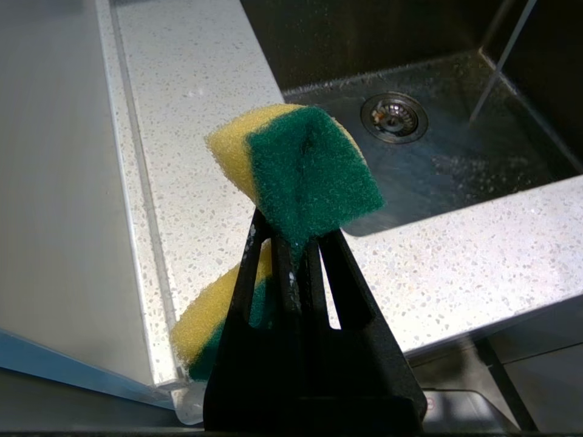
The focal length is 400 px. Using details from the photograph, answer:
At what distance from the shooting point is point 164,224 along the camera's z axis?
0.34m

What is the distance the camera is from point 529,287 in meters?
0.33

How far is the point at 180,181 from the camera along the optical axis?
14.06 inches

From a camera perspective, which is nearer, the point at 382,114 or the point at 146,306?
the point at 146,306

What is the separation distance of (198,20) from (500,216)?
37.0cm

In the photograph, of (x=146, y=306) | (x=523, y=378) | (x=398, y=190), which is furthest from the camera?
(x=523, y=378)

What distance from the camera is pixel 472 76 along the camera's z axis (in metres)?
0.76

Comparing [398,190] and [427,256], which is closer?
[427,256]

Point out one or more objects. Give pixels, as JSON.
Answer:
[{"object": "sponge", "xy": [293, 164]}]

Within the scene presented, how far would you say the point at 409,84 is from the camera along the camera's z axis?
0.74 meters

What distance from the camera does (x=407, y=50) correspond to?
2.414ft

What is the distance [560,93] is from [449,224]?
46.3 centimetres

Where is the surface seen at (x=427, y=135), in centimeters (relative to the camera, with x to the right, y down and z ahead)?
(22.8, -14.1, 69.1)

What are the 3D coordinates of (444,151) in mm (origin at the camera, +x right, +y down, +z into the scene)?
(249, -110, 676)

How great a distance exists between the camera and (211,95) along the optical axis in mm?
394

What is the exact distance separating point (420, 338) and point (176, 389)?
7.26 inches

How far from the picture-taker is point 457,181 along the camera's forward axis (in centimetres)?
64.9

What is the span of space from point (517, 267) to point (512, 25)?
1.890 ft
